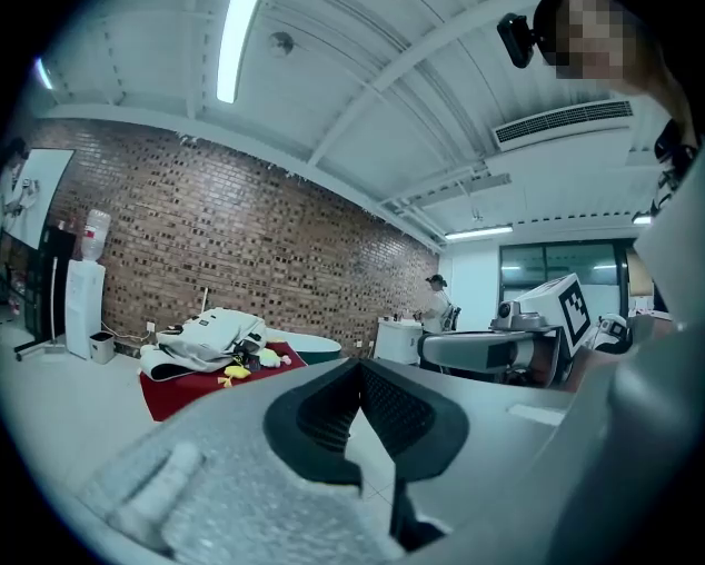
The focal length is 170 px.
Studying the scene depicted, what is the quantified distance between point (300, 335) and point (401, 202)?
95.44 inches

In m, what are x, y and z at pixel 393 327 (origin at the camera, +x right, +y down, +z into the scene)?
(0.618, 0.694, 2.491)

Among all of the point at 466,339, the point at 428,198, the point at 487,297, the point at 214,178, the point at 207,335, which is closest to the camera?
the point at 466,339

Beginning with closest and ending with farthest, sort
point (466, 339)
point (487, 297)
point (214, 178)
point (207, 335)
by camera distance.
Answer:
point (466, 339) → point (207, 335) → point (214, 178) → point (487, 297)

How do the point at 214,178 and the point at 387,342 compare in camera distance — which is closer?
the point at 214,178

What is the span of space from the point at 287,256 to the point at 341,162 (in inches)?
61.06

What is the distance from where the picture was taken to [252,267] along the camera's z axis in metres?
1.677

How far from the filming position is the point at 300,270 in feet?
6.504

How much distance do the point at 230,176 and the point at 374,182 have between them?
2018 millimetres

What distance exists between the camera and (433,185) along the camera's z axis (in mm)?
1848

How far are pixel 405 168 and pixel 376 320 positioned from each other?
2.331 m

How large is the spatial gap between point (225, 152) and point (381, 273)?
2740 millimetres

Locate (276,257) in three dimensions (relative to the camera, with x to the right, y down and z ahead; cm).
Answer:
(-86.9, -28.1, 181.5)

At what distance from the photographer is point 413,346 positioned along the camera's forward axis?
8.098ft

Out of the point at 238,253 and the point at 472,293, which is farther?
the point at 472,293

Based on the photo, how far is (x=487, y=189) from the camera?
1685 millimetres

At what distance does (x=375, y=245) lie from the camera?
103.97 inches

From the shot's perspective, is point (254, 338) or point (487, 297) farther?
point (487, 297)

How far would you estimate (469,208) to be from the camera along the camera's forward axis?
2422 mm

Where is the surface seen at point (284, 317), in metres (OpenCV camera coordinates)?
(-0.797, 0.412, 1.874)

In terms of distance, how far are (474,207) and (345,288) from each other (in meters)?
2.320

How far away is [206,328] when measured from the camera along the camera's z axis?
0.585m

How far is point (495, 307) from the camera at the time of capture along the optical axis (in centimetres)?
264.5
